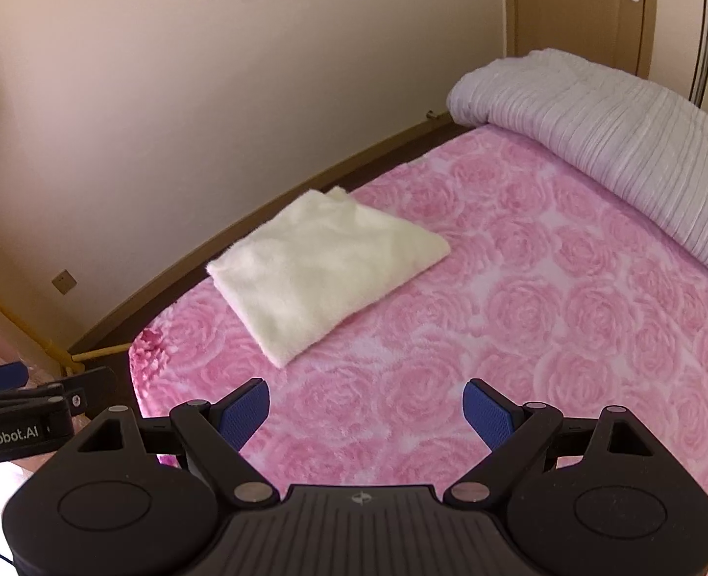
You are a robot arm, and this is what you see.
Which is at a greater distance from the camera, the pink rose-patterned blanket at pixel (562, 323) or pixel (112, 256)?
Pixel (112, 256).
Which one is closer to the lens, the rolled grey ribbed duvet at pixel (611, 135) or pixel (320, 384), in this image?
Pixel (320, 384).
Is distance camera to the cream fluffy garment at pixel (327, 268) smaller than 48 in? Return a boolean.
True
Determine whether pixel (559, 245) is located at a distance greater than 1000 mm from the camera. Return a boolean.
False
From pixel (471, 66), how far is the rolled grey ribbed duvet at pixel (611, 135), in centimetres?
153.6 cm.
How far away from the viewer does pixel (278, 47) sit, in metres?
1.143 m.
